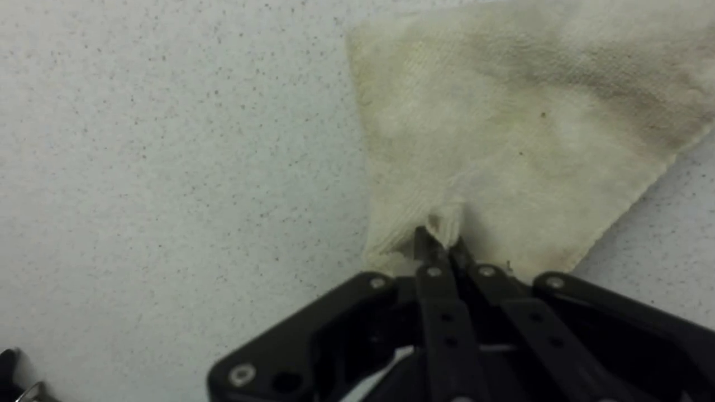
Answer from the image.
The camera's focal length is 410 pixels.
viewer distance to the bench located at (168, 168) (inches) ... 10.0
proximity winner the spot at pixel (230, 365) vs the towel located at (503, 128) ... spot at pixel (230, 365)
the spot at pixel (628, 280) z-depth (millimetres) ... 209
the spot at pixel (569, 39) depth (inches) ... 5.6
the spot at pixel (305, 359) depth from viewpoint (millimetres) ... 92
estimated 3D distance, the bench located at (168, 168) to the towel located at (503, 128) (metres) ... 0.198
